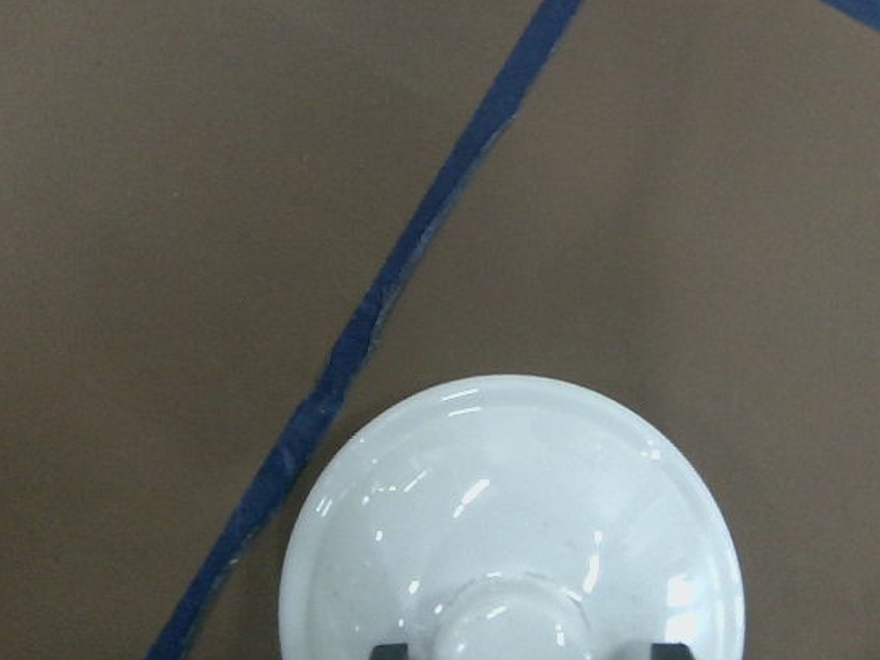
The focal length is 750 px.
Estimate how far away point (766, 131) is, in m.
0.196
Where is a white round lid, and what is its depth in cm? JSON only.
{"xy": [506, 517], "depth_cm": 18.1}
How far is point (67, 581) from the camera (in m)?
0.188
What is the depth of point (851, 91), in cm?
19.7
